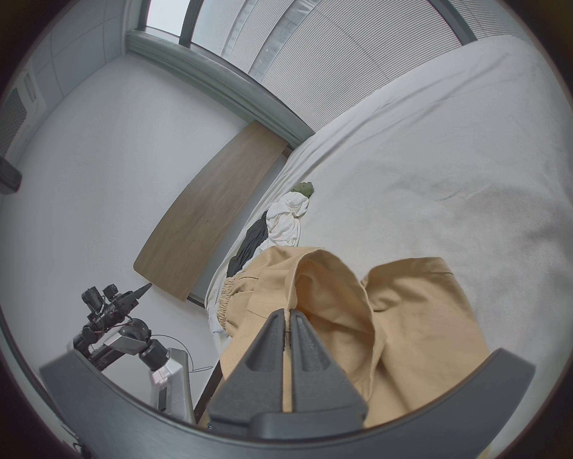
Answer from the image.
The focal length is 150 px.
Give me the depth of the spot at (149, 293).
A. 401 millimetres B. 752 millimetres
B
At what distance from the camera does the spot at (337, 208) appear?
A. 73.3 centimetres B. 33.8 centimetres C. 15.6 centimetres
B
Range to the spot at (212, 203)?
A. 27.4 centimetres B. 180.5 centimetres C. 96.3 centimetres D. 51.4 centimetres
C
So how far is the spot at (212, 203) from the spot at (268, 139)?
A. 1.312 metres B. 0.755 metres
B
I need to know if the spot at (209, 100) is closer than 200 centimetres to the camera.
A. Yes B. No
A
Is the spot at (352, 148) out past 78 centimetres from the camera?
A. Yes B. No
B
